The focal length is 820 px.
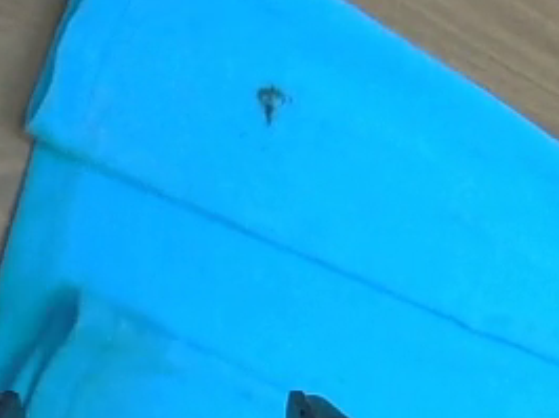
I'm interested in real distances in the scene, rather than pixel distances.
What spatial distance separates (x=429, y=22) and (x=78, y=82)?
13.2 cm

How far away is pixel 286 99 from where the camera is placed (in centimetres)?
26.3

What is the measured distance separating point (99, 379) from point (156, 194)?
56 mm

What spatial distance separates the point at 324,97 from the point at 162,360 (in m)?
0.098

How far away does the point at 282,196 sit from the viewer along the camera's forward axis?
0.264 meters

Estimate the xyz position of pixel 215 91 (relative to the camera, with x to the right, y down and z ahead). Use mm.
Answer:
(-19, -34, 248)

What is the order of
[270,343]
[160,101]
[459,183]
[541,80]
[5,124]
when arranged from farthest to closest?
1. [541,80]
2. [459,183]
3. [270,343]
4. [160,101]
5. [5,124]

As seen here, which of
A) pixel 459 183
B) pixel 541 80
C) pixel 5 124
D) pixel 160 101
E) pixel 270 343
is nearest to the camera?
pixel 5 124

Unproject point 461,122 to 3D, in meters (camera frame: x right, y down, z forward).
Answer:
(0.063, -0.029, 0.302)

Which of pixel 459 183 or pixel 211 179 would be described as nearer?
pixel 211 179

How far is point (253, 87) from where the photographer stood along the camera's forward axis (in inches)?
10.07

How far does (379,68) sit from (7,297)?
14.1 cm

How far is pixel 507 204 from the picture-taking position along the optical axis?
31.6cm

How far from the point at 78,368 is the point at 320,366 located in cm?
8.7

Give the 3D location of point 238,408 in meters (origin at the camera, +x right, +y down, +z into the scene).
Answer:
(-0.013, 0.064, 0.258)

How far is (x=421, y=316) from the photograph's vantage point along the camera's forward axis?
0.981 feet

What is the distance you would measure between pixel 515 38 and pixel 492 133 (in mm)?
38

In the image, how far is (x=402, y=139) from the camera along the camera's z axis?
0.289 meters

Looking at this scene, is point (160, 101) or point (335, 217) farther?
point (335, 217)

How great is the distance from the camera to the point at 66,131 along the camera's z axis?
0.222 m

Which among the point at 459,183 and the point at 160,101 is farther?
the point at 459,183

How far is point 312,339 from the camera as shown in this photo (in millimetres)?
274

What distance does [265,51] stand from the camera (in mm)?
257
